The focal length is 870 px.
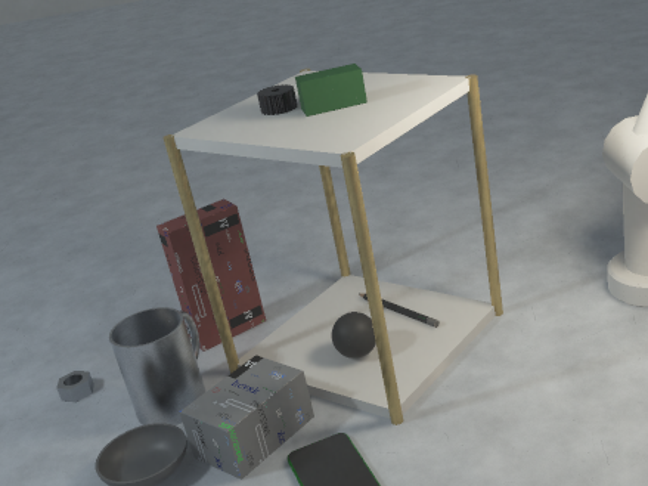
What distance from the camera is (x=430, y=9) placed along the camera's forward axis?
2.874 m

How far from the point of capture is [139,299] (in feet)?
4.461

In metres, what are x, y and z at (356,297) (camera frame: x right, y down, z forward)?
(0.045, 0.076, 1.205)

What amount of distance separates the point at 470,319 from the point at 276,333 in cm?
25.7

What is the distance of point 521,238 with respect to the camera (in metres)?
1.301

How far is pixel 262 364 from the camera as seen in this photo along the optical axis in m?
1.004

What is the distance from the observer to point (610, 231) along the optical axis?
1268mm

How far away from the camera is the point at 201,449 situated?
959mm

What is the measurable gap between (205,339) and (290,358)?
0.140m

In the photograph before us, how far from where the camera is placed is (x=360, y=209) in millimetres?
849

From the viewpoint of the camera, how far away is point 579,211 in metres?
1.344

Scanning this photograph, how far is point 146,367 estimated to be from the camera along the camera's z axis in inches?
39.64

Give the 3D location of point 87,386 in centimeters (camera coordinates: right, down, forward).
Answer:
(-29.8, 18.2, 113.6)

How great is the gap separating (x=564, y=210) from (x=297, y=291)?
44.5 centimetres

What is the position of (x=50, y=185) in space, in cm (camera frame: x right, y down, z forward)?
(-58.1, -12.2, 192.6)
